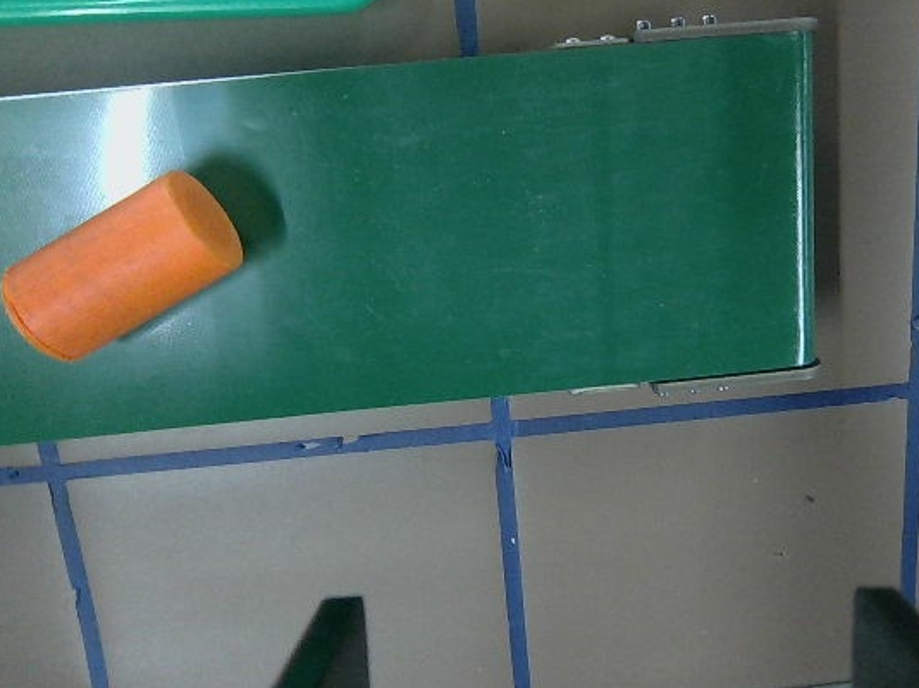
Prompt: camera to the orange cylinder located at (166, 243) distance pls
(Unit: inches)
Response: roughly 13 in

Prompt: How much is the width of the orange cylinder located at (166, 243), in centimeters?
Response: roughly 5 cm

